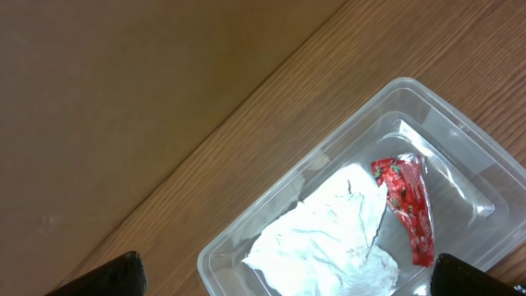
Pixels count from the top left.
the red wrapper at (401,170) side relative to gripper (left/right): Right.
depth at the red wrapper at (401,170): 0.369 m.
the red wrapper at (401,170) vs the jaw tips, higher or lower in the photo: Higher.
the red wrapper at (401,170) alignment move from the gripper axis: 0.139 m to the right, 0.096 m down.
